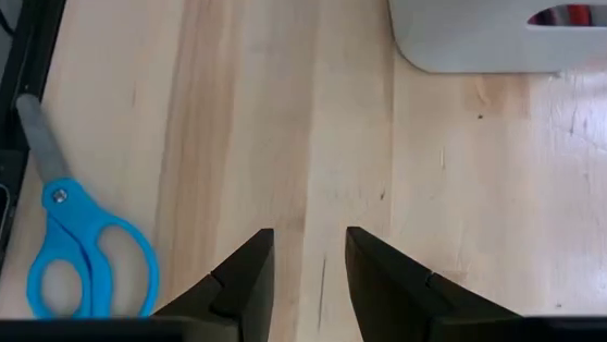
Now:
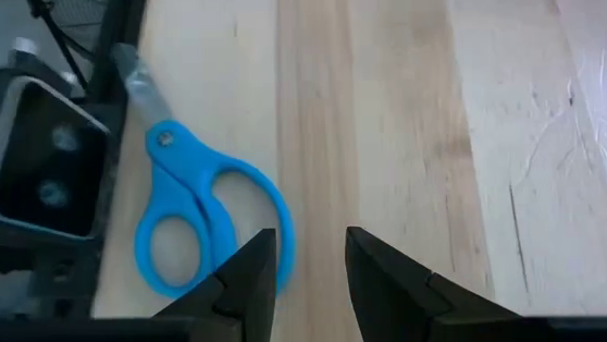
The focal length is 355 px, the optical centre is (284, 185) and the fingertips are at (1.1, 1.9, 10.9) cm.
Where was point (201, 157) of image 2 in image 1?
[90, 214]
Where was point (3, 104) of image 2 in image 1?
out of view
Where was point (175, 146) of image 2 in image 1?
[68, 203]
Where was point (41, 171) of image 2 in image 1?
out of view
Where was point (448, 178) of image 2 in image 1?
[283, 246]
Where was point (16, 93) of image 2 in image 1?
out of view
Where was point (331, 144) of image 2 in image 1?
[199, 213]
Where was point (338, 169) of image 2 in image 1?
[202, 234]
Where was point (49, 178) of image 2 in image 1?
out of view
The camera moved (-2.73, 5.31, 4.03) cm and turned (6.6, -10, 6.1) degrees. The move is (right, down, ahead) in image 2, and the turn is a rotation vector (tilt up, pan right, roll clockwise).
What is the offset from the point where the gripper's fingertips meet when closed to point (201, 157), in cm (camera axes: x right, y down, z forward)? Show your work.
Same point in image 1: (90, 214)
Lens distortion: small
Without the rotation = (90, 214) rotated by (-6.6, 10, -6.1) degrees = (167, 268)
Disparity in y = 268 − 157 = 111 px
Pixels from centre = 268 − 185 = 83 px
Depth = (focal length × move down − pixels from centre × move ahead) / disparity = (355 × 5.31 − 83 × 4.03) / 111 = (1885.05 − 334.49) / 111 = 1550.56 / 111 = 14.0 cm
Right of the camera = (x − centre x) × depth / focal length = (201 − 284) × 14.0 / 355 = -3.3 cm
Down from the camera = (y − centre y) × depth / focal length = (157 − 185) × 14.0 / 355 = -1.1 cm
Offset = (right, down, depth) − fingertips = (-3.3, -1.1, 14.0) − (1.1, 1.9, 10.9) = (-4.4, -3.0, 3.1) cm
If I closed now, would that point be between the fingertips? no
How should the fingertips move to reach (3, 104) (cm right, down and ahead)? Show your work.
Same point in image 1: out of view, so can't triangulate
Estimated depth ≈ 9.6 cm
Right of the camera = (x − centre x) × depth / focal length = (3 − 284) × 9.6 / 355 = -7.6 cm
Down from the camera = (y − centre y) × depth / focal length = (104 − 185) × 9.6 / 355 = -2.2 cm
Offset = (right, down, depth) − fingertips = (-7.6, -2.2, 9.6) − (1.1, 1.9, 10.9) = (-8.7, -4.1, -1.3) cm
If I closed now, would that point be between the fingertips? no
